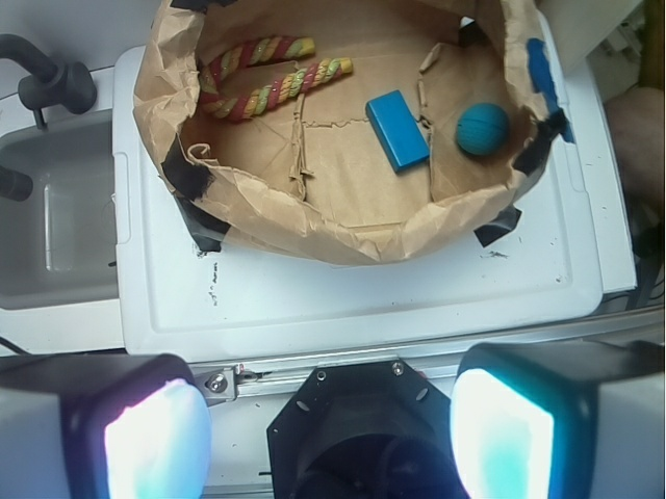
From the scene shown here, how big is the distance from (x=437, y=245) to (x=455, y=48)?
0.223 meters

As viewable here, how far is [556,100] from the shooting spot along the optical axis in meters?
0.173

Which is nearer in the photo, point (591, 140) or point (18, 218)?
point (591, 140)

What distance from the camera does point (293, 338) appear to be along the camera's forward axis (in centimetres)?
28.1

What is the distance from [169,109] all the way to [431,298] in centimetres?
23.1

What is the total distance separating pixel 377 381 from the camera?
261 mm

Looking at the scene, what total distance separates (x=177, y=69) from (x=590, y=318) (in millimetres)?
365

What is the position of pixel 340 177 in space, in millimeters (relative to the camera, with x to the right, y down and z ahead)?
(20, -65, 286)

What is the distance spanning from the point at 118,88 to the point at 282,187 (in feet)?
0.649

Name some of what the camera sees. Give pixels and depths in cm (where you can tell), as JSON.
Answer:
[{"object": "paper-walled basket", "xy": [343, 234], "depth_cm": 15.6}, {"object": "blue block", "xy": [396, 129], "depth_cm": 27.3}, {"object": "striped rope", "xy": [277, 95]}, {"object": "teal ball", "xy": [482, 129], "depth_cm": 25.4}]

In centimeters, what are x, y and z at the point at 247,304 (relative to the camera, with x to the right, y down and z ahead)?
(-5.8, 4.1, 28.6)

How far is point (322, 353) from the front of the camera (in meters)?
0.279

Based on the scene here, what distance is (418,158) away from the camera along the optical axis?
0.270m

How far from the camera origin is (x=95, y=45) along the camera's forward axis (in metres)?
0.303

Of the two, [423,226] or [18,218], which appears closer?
[423,226]

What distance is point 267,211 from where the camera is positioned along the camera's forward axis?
0.544 feet

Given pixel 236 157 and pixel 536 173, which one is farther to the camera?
pixel 236 157

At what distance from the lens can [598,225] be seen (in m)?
0.283
